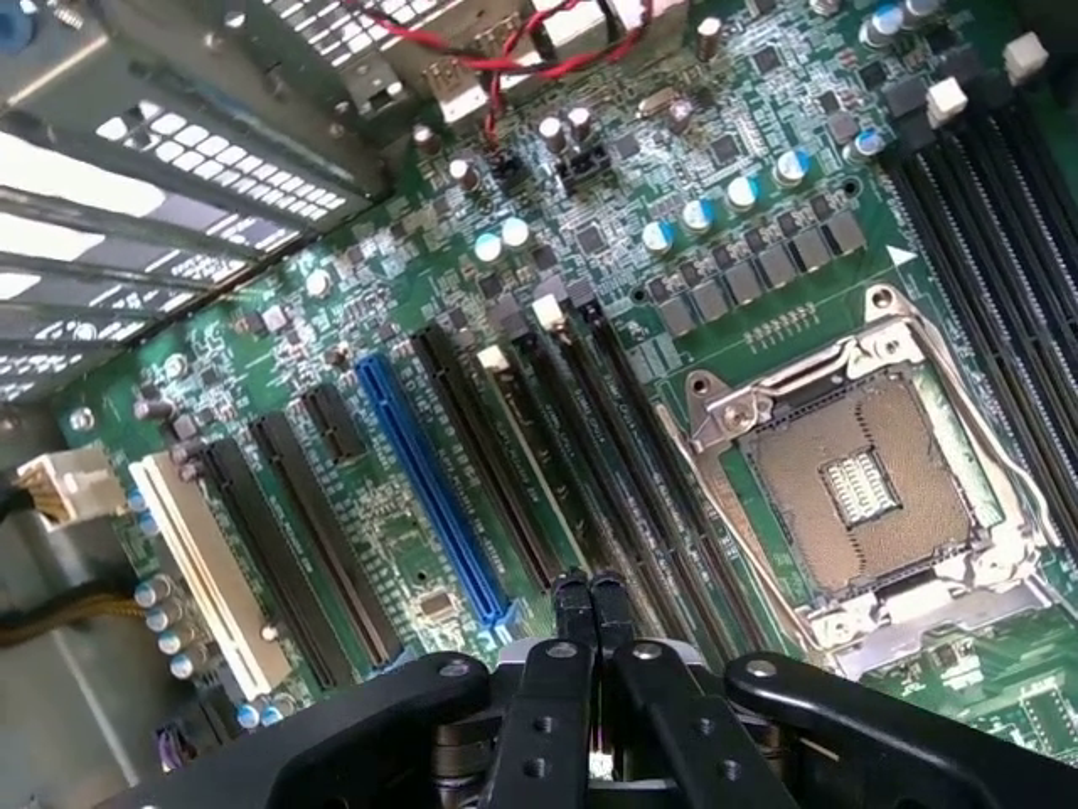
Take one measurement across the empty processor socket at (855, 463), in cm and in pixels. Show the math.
True span ≈ 8.5 cm
Opposite edges: (791, 362), (954, 620)
Span in the image = sqrt((954 - 791)^2 + (620 - 362)^2) = 305 px
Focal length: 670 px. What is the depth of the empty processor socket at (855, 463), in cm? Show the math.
Distance from the camera = focal length * true span / span in the image = 670 * 8.5 / 305 = 18.7 cm
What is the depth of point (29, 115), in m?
0.106
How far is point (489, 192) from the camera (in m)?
0.202
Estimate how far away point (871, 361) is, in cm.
18.9
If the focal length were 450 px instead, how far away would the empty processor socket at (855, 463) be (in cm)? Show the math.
Distance from the camera = focal length * true span / span in the image = 450 * 8.5 / 305 = 12.5 cm
